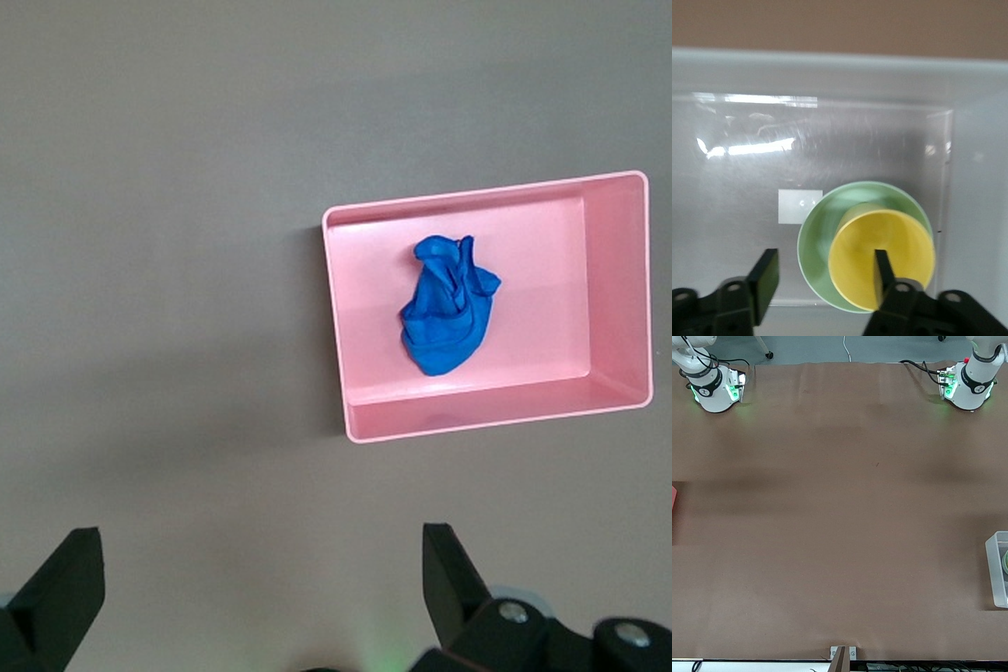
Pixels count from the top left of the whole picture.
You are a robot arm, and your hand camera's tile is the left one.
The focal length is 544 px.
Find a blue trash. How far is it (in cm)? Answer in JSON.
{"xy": [448, 322], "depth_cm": 61.4}
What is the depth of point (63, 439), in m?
0.662
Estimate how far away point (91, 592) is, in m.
0.142
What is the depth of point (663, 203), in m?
0.621
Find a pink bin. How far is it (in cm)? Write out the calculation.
Position in the image: (477, 415)
Endpoints: (333, 327), (650, 288)
Size in pixels = sqrt((650 - 333)^2 + (327 - 288)^2) = 319 px
Real size ≈ 33.3 cm
Distance = focal length * real size / size in pixels = 544 * 33.3 / 319 = 56.8 cm
